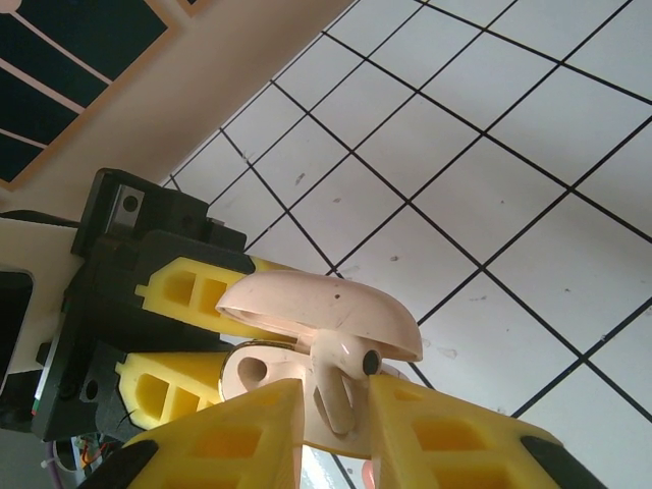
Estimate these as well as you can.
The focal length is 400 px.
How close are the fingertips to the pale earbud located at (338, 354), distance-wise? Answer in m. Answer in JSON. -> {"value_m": 0.011}
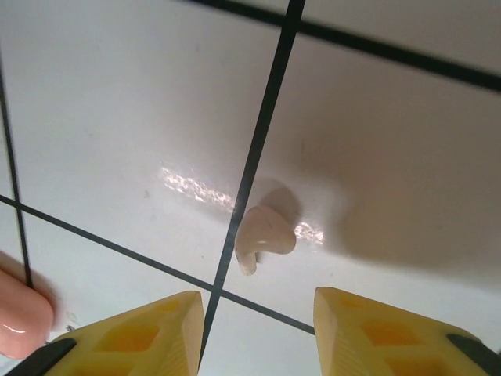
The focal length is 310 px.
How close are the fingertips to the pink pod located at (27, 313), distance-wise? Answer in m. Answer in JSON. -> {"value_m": 0.132}
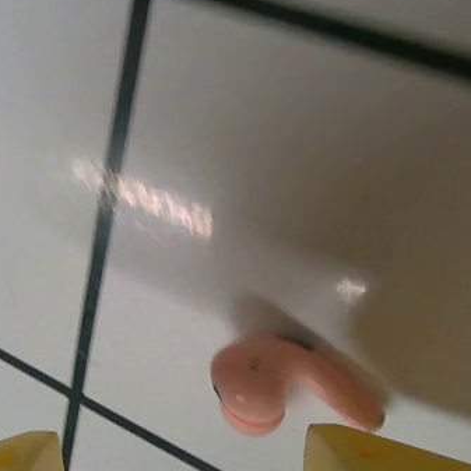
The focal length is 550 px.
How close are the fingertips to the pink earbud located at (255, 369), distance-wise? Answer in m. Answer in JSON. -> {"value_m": 0.023}
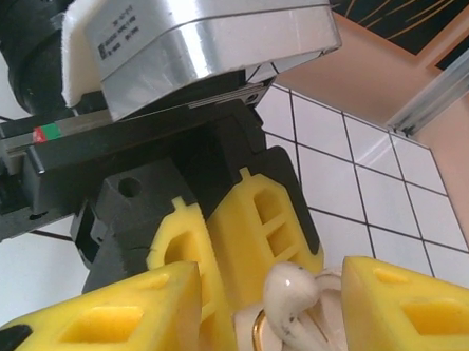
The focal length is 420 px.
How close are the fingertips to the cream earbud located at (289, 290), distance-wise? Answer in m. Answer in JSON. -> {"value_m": 0.012}
